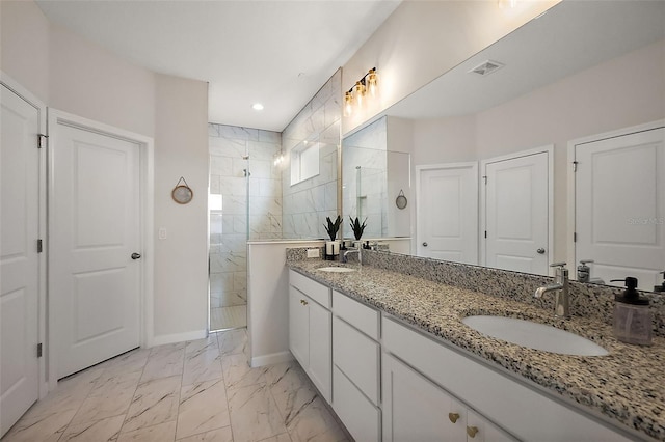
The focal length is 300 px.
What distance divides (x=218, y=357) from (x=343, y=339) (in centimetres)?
161

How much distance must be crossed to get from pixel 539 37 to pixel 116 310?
345 centimetres

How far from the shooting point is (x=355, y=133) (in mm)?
2604

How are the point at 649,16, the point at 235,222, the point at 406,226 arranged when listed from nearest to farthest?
1. the point at 649,16
2. the point at 406,226
3. the point at 235,222

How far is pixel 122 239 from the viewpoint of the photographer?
2672mm

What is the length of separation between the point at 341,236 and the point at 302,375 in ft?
3.85

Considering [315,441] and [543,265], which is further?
[315,441]

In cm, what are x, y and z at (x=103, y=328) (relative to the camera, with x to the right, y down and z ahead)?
(-194, 91, 254)

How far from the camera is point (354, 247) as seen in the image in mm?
2559

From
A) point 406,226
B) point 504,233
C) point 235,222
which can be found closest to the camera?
point 504,233

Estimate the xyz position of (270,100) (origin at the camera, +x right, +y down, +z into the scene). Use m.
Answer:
(-0.74, -1.45, 3.59)

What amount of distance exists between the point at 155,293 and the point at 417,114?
2.81 meters

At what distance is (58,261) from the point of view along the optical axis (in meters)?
2.23

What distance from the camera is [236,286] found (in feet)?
14.1

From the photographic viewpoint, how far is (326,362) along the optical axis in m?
1.72

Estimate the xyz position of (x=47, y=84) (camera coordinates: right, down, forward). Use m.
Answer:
(-2.02, -0.97, 2.11)

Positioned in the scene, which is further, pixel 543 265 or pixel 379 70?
pixel 379 70

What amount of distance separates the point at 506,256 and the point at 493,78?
839 mm

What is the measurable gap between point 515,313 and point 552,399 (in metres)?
0.49

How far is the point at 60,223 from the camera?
88.1 inches

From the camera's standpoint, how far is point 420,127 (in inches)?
72.7

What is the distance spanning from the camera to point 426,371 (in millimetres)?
983
